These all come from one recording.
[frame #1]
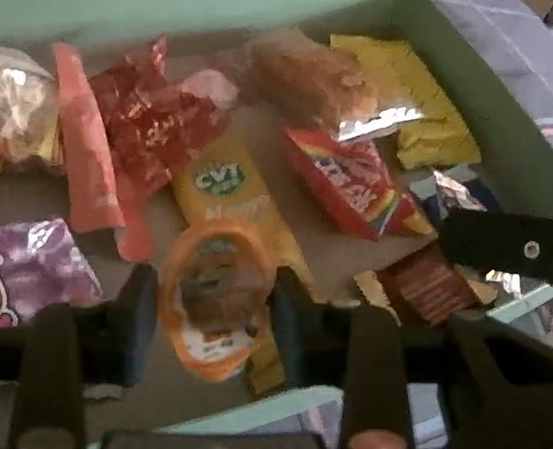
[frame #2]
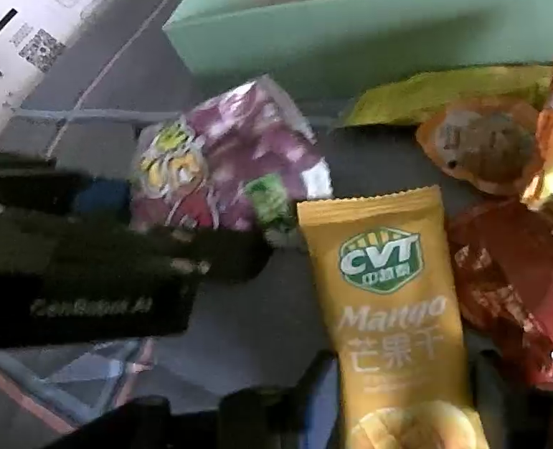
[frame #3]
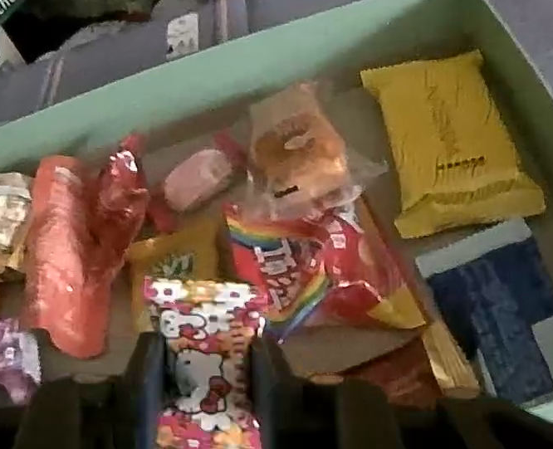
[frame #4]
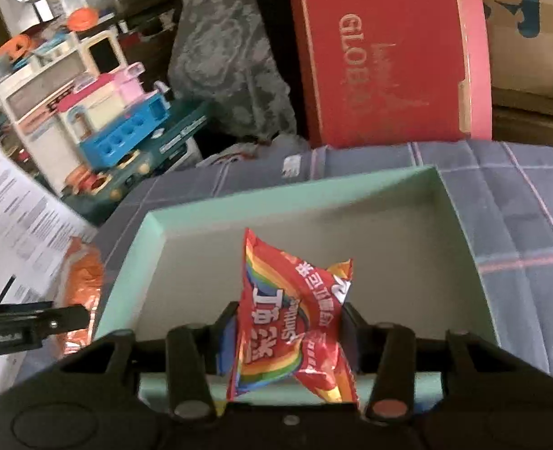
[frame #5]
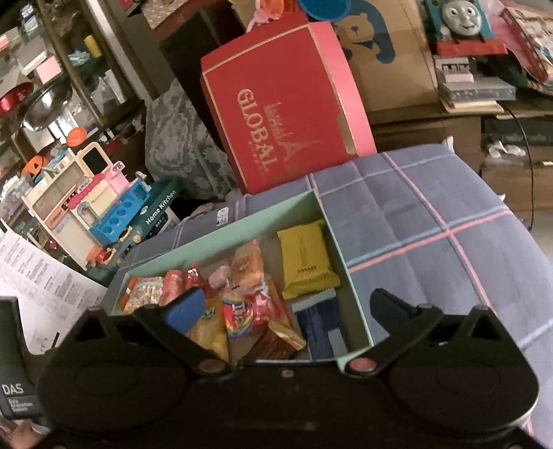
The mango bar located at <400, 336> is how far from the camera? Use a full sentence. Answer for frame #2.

Seen from the camera, the mango bar located at <400, 336> lies at a depth of 13.2 centimetres.

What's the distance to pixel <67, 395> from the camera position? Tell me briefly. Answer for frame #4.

The z-distance from the camera to pixel <67, 395> is 5.2 centimetres.

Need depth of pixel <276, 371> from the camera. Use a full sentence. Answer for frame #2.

Judging by eye, pixel <276, 371> is 18.6 centimetres from the camera.

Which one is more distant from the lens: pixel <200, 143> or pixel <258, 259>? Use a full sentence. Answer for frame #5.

Between pixel <200, 143> and pixel <258, 259>, the object deeper in the scene is pixel <200, 143>.

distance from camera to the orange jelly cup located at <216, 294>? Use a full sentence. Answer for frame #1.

From the lens, the orange jelly cup located at <216, 294> is about 14.5 centimetres away.

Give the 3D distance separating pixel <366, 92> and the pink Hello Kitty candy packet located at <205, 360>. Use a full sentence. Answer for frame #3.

distance from pixel <366, 92> to the pink Hello Kitty candy packet located at <205, 360> is roughly 24.5 centimetres

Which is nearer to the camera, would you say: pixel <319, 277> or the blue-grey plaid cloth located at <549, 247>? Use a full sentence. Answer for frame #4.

In the comparison between pixel <319, 277> and the blue-grey plaid cloth located at <549, 247>, the closer to the camera is pixel <319, 277>.

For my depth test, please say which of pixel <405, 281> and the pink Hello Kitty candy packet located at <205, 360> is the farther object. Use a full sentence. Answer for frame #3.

Of pixel <405, 281> and the pink Hello Kitty candy packet located at <205, 360>, the more distant from the viewpoint is pixel <405, 281>.

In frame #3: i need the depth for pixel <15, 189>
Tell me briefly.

The depth of pixel <15, 189> is 32.5 centimetres.

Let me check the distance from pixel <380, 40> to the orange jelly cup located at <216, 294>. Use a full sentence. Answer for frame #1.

The Euclidean distance from pixel <380, 40> to the orange jelly cup located at <216, 294> measures 31.9 centimetres.

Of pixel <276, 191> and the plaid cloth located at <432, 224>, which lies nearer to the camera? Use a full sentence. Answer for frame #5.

Of pixel <276, 191> and the plaid cloth located at <432, 224>, nearest the camera position is the plaid cloth located at <432, 224>.

